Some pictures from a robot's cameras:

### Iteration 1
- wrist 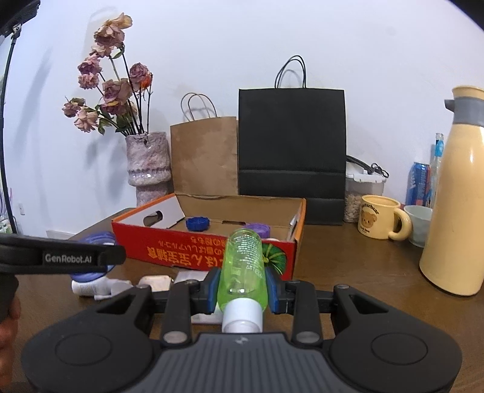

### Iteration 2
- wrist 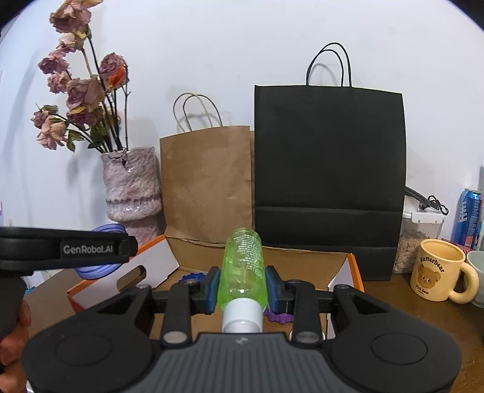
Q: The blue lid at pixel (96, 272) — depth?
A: Around 6.5 inches.
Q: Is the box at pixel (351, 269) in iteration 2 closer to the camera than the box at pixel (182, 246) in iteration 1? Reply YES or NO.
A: YES.
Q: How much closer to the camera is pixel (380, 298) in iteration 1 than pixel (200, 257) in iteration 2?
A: 5.8 inches.
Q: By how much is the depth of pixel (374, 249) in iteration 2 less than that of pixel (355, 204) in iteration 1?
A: 6.8 inches.
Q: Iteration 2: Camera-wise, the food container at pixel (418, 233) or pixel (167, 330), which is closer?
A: Pixel (167, 330).
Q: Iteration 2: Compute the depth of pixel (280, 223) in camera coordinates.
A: Around 14.4 inches.
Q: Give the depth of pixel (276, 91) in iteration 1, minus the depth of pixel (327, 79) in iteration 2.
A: 3.4 inches.
